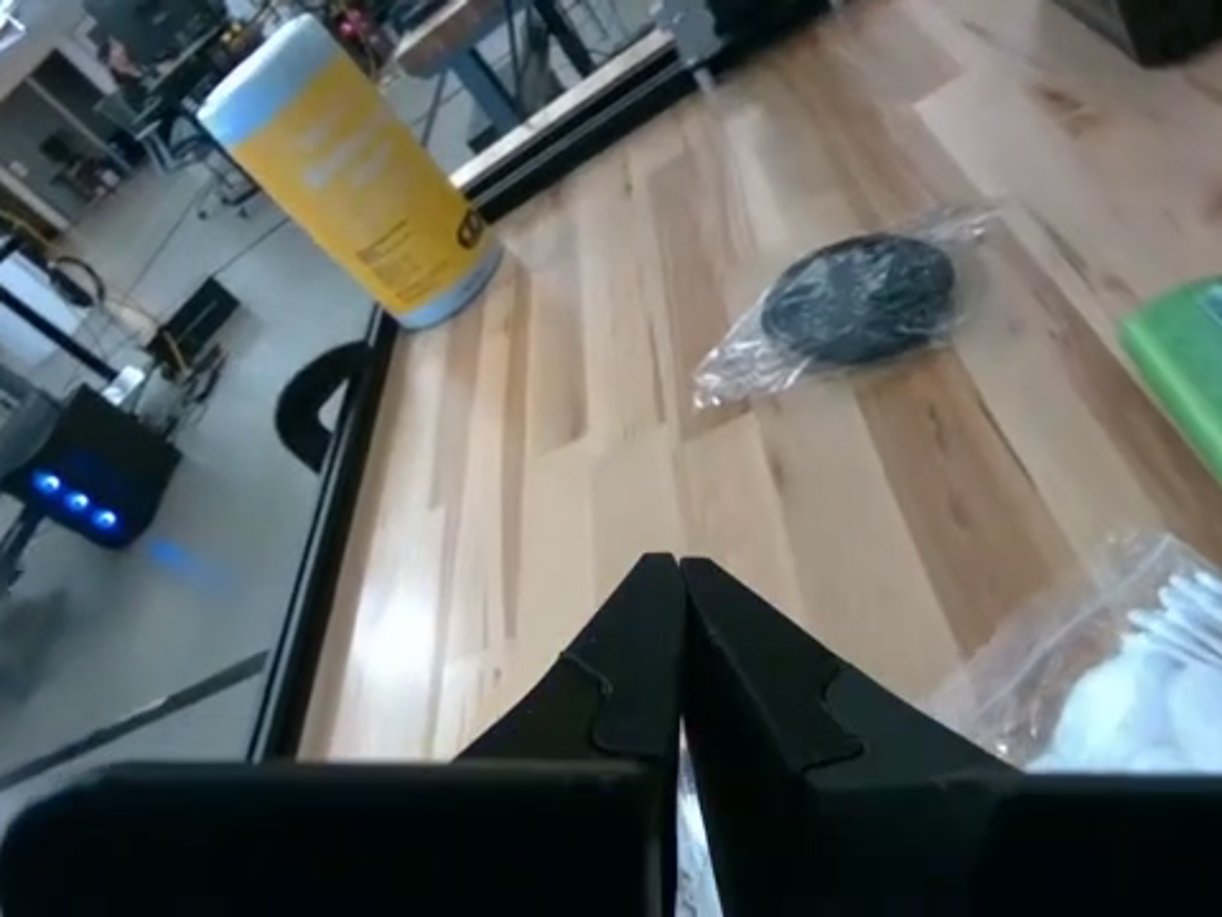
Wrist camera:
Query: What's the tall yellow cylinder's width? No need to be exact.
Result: 103 mm.
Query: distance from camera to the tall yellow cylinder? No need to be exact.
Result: 539 mm.
